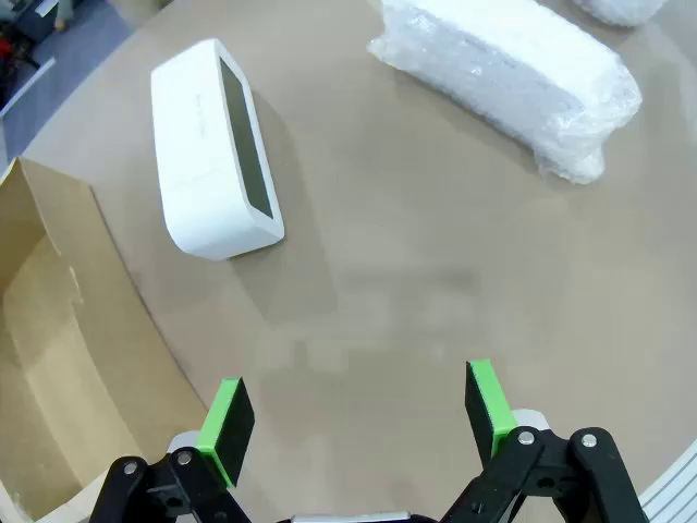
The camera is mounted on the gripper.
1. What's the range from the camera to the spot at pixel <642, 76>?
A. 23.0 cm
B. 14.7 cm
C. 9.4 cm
A
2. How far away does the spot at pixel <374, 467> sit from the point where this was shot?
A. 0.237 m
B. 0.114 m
A
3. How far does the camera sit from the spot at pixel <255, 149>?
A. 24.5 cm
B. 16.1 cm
A
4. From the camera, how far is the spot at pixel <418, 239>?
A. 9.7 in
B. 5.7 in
A
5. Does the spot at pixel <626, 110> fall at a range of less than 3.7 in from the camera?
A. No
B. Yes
A
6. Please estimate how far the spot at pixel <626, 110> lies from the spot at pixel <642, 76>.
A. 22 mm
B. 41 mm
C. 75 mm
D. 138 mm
D
